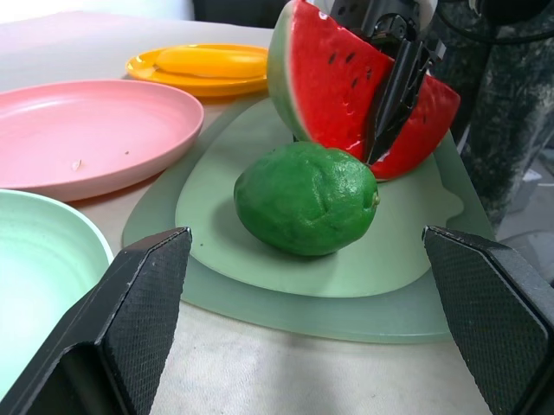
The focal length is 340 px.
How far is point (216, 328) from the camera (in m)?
0.145
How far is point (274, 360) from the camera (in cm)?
13.5
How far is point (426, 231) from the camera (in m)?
0.097
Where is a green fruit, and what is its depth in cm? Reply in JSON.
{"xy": [306, 199], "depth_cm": 14.2}
